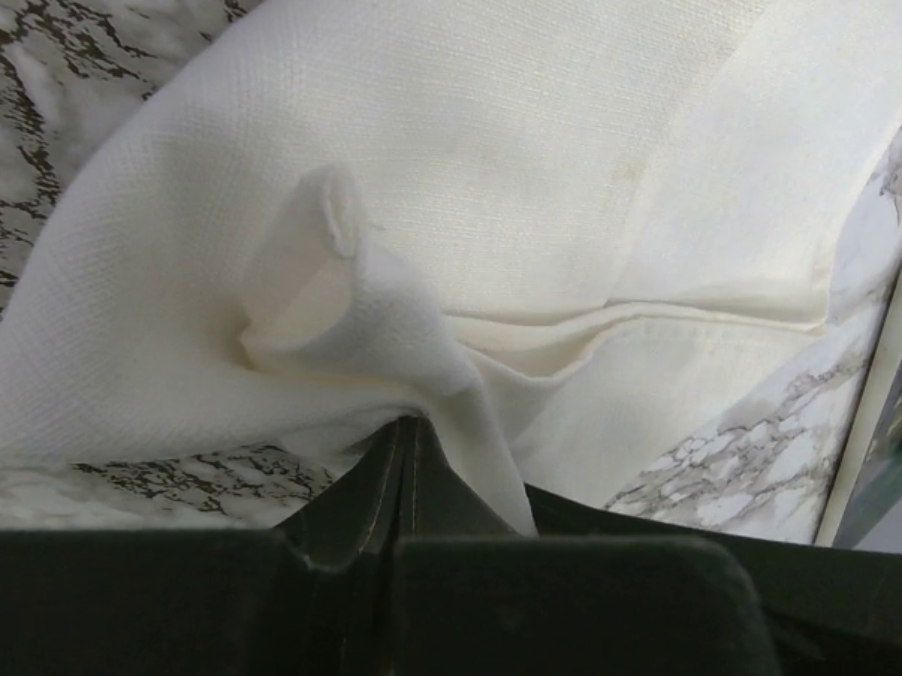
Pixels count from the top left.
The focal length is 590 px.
Prompt: Along the gripper's forward direction, how far do the fingertips have left to the napkin at pixel (474, 171)? I need it in centimeters. Roughly is fine.
Response: 4 centimeters

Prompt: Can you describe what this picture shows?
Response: A dark gripper is at a piece of white cloth, part of it bunched up, on a marble-patterned surface.

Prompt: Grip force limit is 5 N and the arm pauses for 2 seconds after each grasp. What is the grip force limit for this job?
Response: 5 N

Prompt: Is the napkin at pixel (474, 171) sitting left or right of the fingertips?
Response: right

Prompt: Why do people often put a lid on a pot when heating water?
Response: A lid keeps heat and steam in, so the water boils sooner.

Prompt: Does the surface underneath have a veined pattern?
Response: Yes, it has dark veins running through a lighter background.

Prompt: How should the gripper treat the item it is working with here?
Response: Pinch it firmly enough not to slip, and lift slowly so it doesn't snag or drag.

